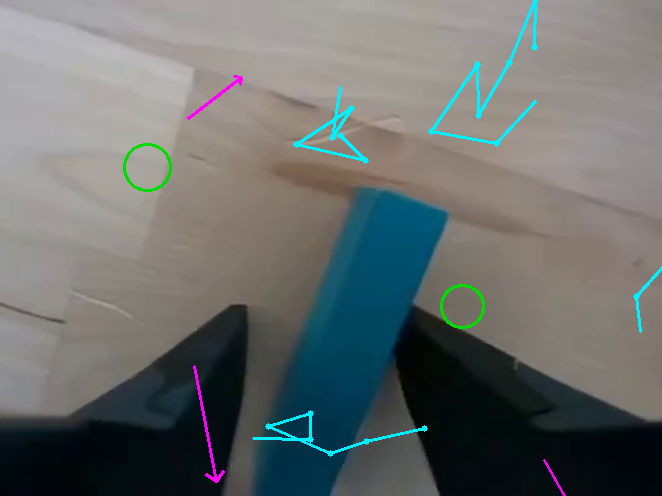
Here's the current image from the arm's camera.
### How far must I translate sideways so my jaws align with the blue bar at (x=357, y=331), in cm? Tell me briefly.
0.4 cm right.

